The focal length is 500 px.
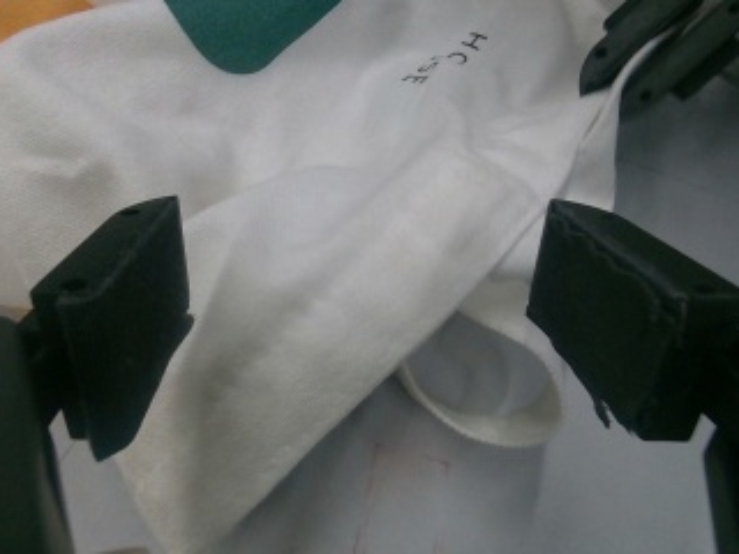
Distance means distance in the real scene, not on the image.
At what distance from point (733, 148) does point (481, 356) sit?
0.159 meters

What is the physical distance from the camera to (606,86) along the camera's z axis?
16.2 centimetres

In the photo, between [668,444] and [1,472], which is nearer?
[1,472]

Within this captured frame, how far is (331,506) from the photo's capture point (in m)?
0.150

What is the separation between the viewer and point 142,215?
0.094m

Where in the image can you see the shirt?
(301, 174)

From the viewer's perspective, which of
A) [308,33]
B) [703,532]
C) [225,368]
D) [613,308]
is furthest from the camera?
[308,33]

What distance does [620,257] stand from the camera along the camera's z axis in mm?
85

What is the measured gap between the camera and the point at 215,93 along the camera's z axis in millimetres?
163

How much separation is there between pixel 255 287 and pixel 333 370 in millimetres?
27

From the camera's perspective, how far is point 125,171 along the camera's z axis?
5.22 inches

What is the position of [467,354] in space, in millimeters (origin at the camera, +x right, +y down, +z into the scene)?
(33, 26, 174)

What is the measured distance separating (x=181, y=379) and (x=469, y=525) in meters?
0.096

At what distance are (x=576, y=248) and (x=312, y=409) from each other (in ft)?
0.221

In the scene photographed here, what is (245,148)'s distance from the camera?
0.168 meters

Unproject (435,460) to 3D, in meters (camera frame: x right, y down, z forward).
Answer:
(0.020, 0.057, 0.158)

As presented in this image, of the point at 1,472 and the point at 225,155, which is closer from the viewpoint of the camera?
the point at 1,472

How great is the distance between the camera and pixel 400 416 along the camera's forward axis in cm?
16.3
